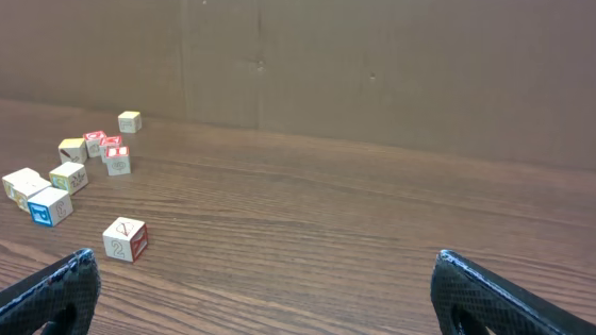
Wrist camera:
Operator: Which side should I shove the blue-P block seen at (39, 212) from, left or right, so it slides out of the frame across the closer side edge? Return JSON.
Robot: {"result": "right"}
Operator: Is the strip of image to the left of the pale block seen at (125, 235) wider than the strip to its right? Return JSON.
Robot: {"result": "no"}
